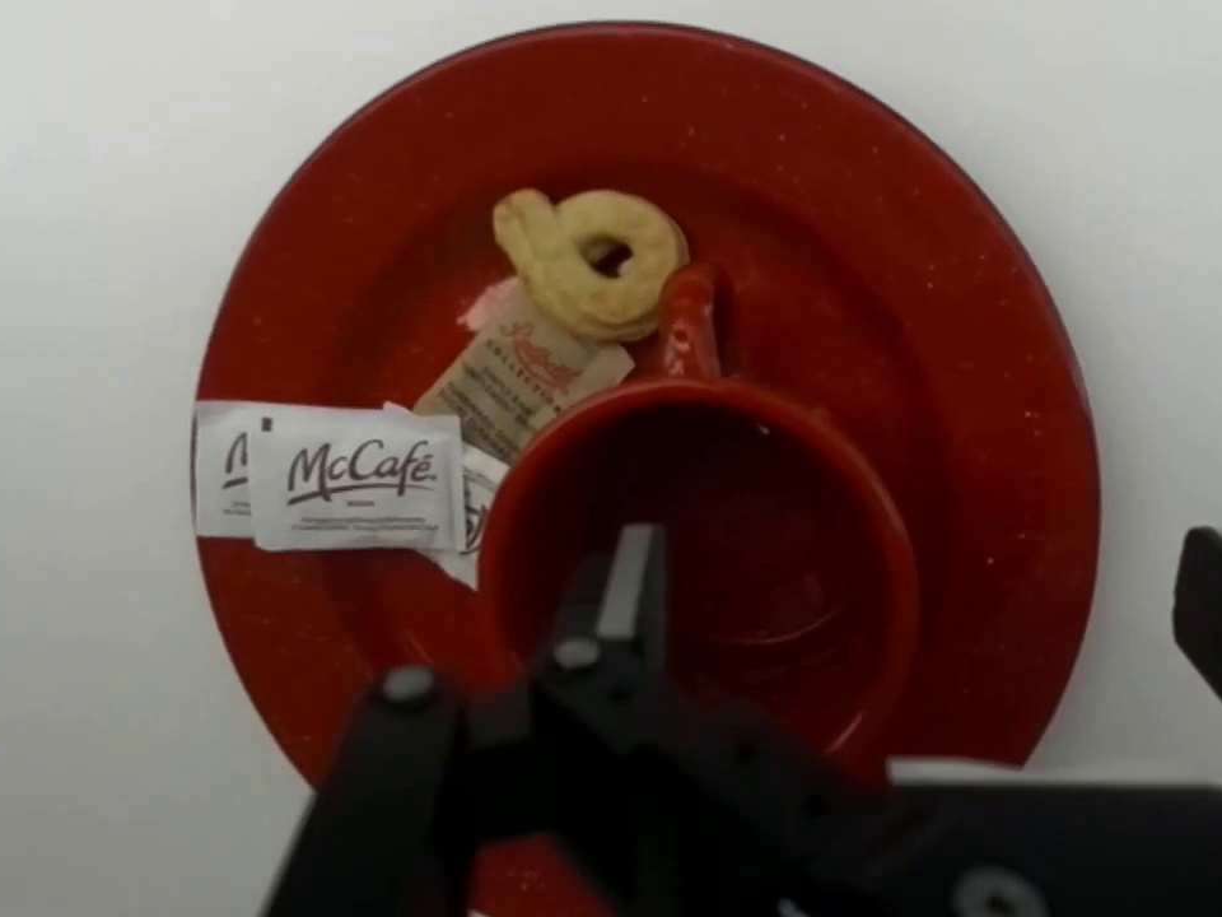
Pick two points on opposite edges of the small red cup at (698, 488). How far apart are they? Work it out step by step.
True size ≈ 8.2 cm
Opposite edges: (539, 433), (914, 563)
Size in pixels = √((914 - 539)² + (563 - 433)²) = 397 px
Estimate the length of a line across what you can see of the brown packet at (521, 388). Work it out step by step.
True size ≈ 4.6 cm
Opposite edges: (483, 450), (561, 326)
Size in pixels = √((561 - 483)² + (450 - 326)²) = 146 px
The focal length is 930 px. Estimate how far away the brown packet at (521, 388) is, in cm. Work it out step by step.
Distance = focal length × true size / size in pixels = 930 × 4.6 / 146 = 29.3 cm
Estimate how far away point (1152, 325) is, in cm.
24.7
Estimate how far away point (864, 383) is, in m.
0.259
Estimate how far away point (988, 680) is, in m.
0.253
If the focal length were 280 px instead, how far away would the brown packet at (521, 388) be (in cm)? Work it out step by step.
Distance = focal length × true size / size in pixels = 280 × 4.6 / 146 = 8.8 cm
